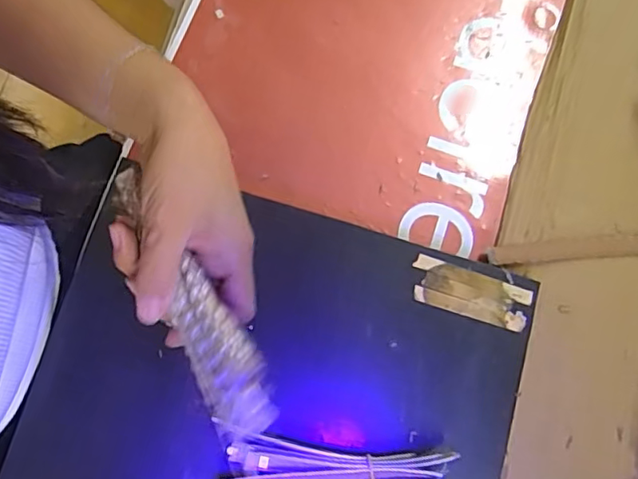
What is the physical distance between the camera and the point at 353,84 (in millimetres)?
438

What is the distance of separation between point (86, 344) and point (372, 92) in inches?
11.16

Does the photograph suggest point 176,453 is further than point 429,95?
No

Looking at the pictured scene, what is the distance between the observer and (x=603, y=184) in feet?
1.430

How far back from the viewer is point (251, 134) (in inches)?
16.54

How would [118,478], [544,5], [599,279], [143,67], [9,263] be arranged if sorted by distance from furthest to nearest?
[544,5], [599,279], [118,478], [143,67], [9,263]

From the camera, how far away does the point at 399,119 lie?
1.421 ft

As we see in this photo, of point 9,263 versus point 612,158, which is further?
point 612,158

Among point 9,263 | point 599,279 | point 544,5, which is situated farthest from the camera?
point 544,5

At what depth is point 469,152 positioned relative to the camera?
433 millimetres

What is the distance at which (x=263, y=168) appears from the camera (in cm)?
42.0

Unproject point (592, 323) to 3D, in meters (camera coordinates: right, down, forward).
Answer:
(0.196, 0.060, 0.412)

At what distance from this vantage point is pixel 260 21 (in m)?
0.451

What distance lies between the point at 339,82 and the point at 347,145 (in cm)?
5.5

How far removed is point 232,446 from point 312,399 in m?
0.059

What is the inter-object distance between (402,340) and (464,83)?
216mm

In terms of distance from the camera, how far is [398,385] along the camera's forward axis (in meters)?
0.370

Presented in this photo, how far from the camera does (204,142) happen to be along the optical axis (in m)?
0.294

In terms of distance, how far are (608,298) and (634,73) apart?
0.189m

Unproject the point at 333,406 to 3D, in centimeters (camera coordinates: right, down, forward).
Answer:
(0.9, 10.9, 36.6)

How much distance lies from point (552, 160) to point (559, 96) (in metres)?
0.053

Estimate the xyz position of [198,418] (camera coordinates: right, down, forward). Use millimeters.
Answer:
(-78, 115, 358)

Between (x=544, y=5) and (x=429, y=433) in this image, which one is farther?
(x=544, y=5)
